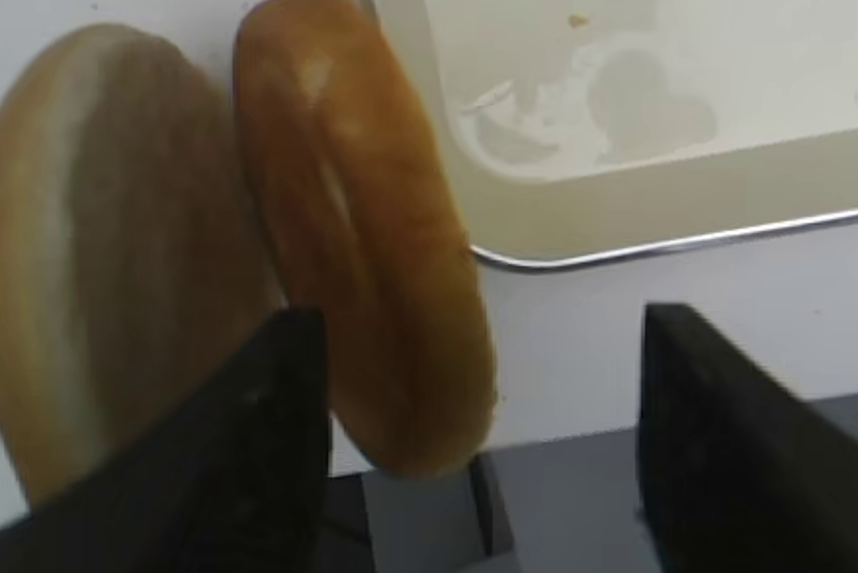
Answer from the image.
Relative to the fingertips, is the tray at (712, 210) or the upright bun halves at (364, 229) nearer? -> Pretty sure it's the upright bun halves.
